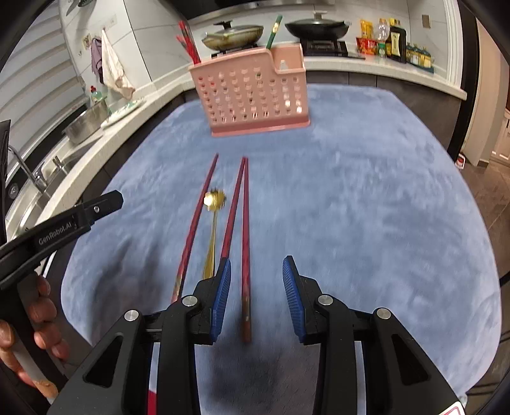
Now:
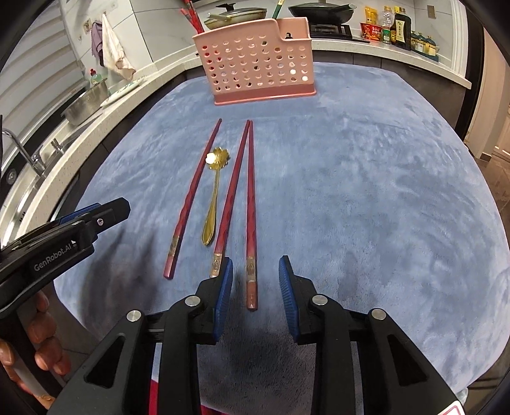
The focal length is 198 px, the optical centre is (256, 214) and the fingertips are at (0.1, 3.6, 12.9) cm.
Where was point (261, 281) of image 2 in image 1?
[254, 319]
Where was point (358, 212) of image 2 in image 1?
[343, 255]
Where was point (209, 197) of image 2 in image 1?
[208, 239]
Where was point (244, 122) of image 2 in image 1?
[239, 159]
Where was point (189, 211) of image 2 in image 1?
[190, 251]
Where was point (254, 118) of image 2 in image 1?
[249, 155]
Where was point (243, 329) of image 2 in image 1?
[239, 358]
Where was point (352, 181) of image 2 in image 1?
[339, 224]
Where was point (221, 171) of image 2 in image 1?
[218, 213]
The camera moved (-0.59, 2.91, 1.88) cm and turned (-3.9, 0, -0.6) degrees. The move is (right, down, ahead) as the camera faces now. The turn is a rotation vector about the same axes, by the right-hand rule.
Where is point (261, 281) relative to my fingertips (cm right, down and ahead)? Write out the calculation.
Match in image 1: (254, 319)
Lens distortion: too large to triangulate
Estimated depth ≈ 13.9 cm
Right of the camera = (x - centre x) × depth / focal length = (261 - 256) × 13.9 / 198 = 0.4 cm
Down from the camera = (y - centre y) × depth / focal length = (281 - 214) × 13.9 / 198 = 4.7 cm
From the fingertips = (right, down, depth) - fingertips = (0.4, 4.7, 13.9) - (0.1, 3.6, 12.9) = (0.3, 1.1, 1.0) cm
Between the fingers? maybe
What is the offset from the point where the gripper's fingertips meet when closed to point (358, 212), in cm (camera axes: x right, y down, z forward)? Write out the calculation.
Match in image 1: (343, 255)
Lens distortion: too large to triangulate
Estimated depth ≈ 15.2 cm
Right of the camera ≈ 8.7 cm
Down from the camera ≈ -0.2 cm
From the fingertips = (right, down, depth) - fingertips = (8.7, -0.2, 15.2) - (0.1, 3.6, 12.9) = (8.6, -3.8, 2.3) cm
Between the fingers? no
